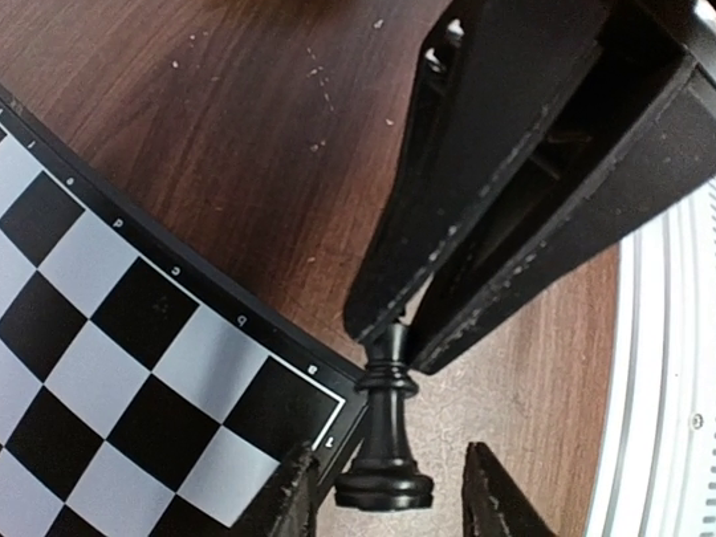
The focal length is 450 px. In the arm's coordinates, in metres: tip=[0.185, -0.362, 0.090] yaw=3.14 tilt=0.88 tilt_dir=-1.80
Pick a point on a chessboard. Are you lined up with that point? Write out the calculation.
Chessboard: pixel (131, 394)
Where the gripper would land if lowered straight down: (392, 462)
Error right in the image ≈ -0.079 m
Error up in the image ≈ 0.012 m
Image right, in the arm's axes = (cos(yaw), sin(yaw)) = (cos(3.14), sin(3.14)) = (-1.000, 0.002)
Image up, in the arm's axes = (-sin(yaw), cos(yaw)) = (-0.002, -1.000)
Move = error right × image right + error up × image up = -0.079 × (-1.000, 0.002) + 0.012 × (-0.002, -1.000) = (0.079, -0.012) m
Goal = tip + move = (0.185, -0.362) + (0.079, -0.012) = (0.264, -0.374) m
Length of the move = √(0.079² + (-0.012)²) = 0.080 m
Lined up (within 0.02 m)? 0.080 ≥ 0.02, so no
